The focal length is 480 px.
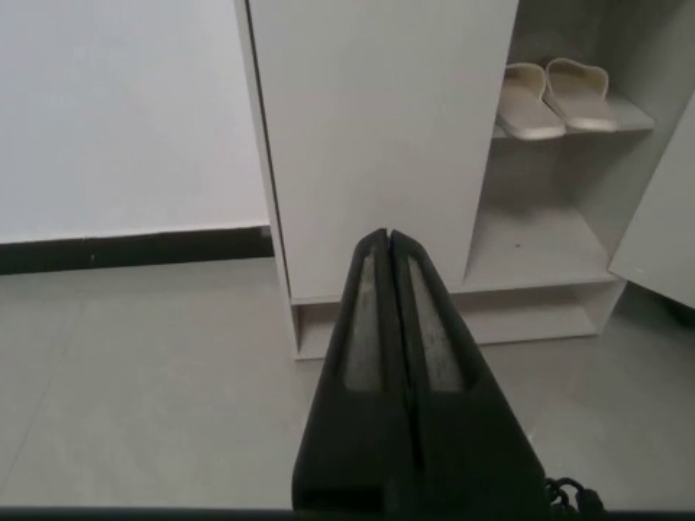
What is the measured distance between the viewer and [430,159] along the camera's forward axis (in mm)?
561

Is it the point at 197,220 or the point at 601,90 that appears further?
the point at 197,220

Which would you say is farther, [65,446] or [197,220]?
[197,220]

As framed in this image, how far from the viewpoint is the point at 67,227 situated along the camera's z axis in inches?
36.24

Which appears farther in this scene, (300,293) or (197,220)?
(197,220)

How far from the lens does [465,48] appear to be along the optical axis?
1.578 ft

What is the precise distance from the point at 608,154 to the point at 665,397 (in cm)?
40.4

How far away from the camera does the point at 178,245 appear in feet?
3.150

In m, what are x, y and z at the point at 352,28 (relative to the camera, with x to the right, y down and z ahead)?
(0.005, -0.220, 0.454)

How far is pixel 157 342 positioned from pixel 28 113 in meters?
0.431

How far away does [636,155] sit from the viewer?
0.682 m

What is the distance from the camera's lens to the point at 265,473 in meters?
0.694

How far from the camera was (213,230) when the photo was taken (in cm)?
94.5

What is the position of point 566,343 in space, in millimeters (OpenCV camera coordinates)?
(389, 148, 840)

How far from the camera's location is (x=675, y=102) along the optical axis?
1.970ft

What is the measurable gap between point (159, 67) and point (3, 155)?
1.081 ft

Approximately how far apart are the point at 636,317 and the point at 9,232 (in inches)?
47.10

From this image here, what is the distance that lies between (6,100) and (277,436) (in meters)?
0.682

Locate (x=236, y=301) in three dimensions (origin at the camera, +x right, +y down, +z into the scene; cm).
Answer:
(-21.1, 7.9, 91.3)

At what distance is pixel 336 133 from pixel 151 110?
424mm

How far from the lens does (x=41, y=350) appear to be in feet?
2.788
